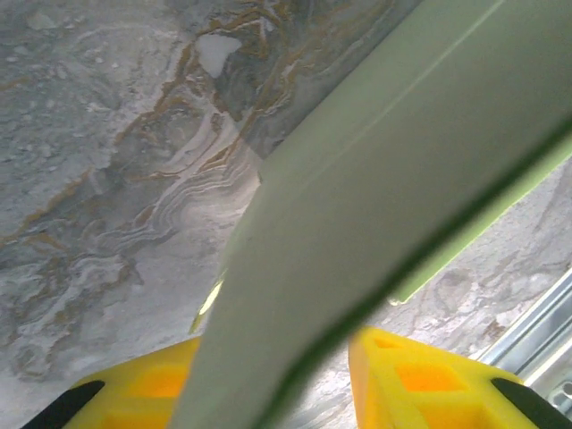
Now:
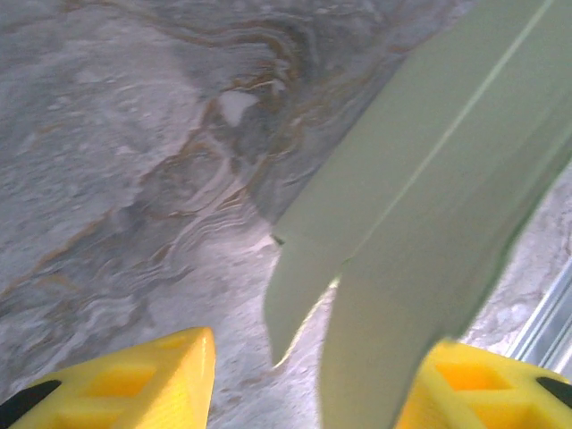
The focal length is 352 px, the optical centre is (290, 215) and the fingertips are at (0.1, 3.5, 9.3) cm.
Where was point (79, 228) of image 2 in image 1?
[59, 189]
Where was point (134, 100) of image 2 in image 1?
[99, 49]
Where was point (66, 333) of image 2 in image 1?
[60, 287]
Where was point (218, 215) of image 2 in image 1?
[201, 177]
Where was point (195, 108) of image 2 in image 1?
[169, 56]
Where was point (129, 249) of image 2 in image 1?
[111, 211]
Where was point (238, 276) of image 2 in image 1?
[225, 239]
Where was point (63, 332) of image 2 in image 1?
[57, 286]
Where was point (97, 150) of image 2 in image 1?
[66, 107]
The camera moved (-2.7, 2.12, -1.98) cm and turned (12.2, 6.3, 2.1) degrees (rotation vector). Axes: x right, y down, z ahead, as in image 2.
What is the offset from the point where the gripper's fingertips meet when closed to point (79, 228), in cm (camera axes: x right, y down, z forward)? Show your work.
In image 1: (59, 189)
Lens distortion: small
With the camera's turn undone = (59, 189) rotated by (-12.2, -6.3, -2.1) degrees = (-3, 275)
Parallax in x = -3 - 79 = -82 px
Pixels from centre = -3 - 290 = -293 px
Depth = (focal length * move right - pixels from centre * move ahead) / parallax = (352 * (-2.7) - (-293) * (-1.98)) / (-82) = (-950.4 - 580.14) / (-82) = -1530.54 / (-82) = 18.7 cm
Right of the camera = (x - centre x) * depth / focal length = (79 - 290) * 18.7 / 352 = -11.2 cm
Down from the camera = (y - centre y) * depth / focal length = (228 - 215) * 18.7 / 352 = 0.7 cm
Offset = (right, down, depth) - fingertips = (-11.2, 0.7, 18.7) - (0.1, 3.5, 9.3) = (-11.3, -2.8, 9.4) cm
Between the fingers? no
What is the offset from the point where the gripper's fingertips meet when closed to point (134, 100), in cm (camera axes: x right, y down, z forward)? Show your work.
In image 1: (99, 49)
Lens distortion: small
With the camera's turn undone = (99, 49) rotated by (-12.2, -6.3, -2.1) degrees = (57, 133)
Parallax in x = 57 - 134 = -77 px
Pixels from centre = 57 - 290 = -233 px
Depth = (focal length * move right - pixels from centre * move ahead) / parallax = (352 * (-2.7) - (-233) * (-1.98)) / (-77) = (-950.4 - 461.34) / (-77) = -1411.74 / (-77) = 18.3 cm
Right of the camera = (x - centre x) * depth / focal length = (134 - 290) * 18.3 / 352 = -8.1 cm
Down from the camera = (y - centre y) * depth / focal length = (100 - 215) * 18.3 / 352 = -6.0 cm
Offset = (right, down, depth) - fingertips = (-8.1, -6.0, 18.3) - (0.1, 3.5, 9.3) = (-8.2, -9.5, 9.0) cm
Between the fingers? no
